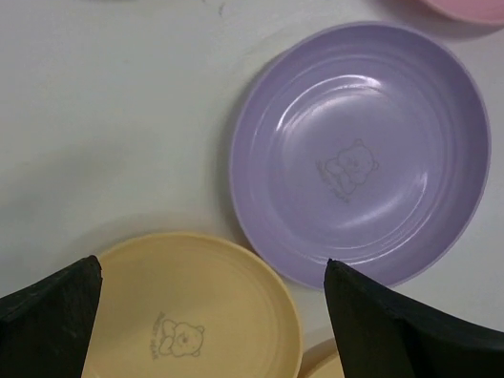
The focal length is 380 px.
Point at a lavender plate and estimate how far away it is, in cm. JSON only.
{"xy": [359, 160], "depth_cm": 29.4}
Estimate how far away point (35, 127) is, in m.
0.267
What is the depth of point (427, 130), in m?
0.293
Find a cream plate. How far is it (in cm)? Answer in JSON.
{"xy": [194, 356], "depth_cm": 31.7}
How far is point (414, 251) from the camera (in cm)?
31.4
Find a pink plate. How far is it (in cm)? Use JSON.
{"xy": [478, 8], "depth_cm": 27.1}
